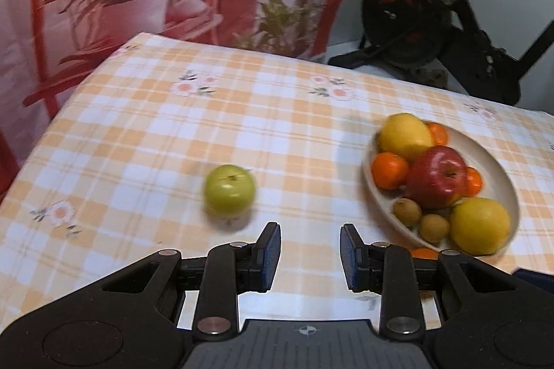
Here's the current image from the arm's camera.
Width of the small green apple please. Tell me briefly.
Somewhere near 0.045 m.

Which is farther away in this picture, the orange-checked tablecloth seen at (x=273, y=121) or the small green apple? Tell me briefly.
Farther: the orange-checked tablecloth

